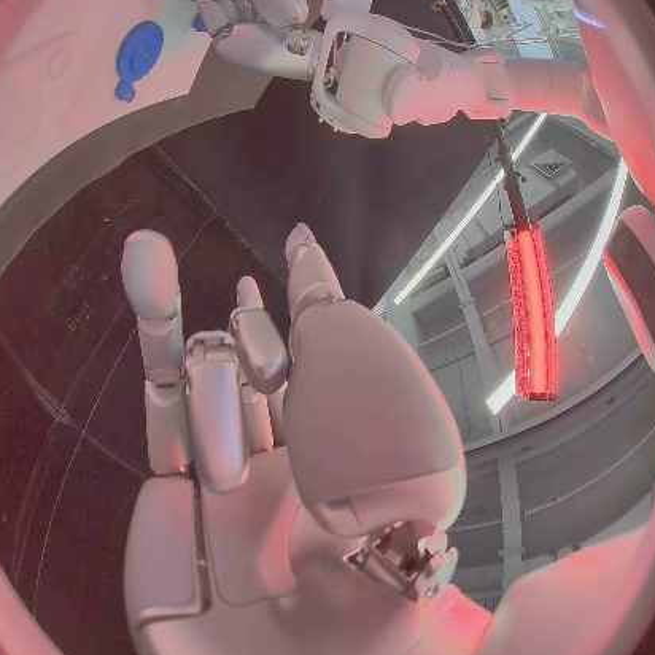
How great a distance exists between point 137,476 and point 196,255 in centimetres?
66.1

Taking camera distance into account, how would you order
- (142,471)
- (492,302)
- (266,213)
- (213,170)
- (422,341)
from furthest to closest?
1. (422,341)
2. (492,302)
3. (266,213)
4. (213,170)
5. (142,471)

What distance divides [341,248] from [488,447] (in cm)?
150.8

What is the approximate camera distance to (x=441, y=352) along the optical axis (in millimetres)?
2693

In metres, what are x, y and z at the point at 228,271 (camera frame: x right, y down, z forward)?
(-0.406, -0.185, 0.805)

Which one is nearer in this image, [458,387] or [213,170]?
[213,170]

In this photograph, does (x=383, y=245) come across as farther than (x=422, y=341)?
No

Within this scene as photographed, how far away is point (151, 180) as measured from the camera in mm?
558

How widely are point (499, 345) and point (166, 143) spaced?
3.331 m

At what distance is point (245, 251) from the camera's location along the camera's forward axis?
0.887 m

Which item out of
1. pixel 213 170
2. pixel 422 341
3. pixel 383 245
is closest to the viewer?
pixel 213 170

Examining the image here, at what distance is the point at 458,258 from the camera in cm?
290.1

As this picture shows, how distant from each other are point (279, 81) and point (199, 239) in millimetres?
603

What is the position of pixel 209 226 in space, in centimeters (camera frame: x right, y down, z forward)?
(-48.5, -33.3, 75.8)

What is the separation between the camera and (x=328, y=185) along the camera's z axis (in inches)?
36.90

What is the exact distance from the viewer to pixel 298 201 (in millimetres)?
936

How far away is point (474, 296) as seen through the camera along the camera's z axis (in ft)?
8.236

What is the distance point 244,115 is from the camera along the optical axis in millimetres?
641

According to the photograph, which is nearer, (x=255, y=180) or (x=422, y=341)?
(x=255, y=180)

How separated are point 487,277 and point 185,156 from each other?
10.880 ft

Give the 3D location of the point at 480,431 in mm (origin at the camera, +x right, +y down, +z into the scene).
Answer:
(1728, 939, 1973)

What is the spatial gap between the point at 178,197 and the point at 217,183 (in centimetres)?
17.3

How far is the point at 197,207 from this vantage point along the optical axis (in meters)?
0.724
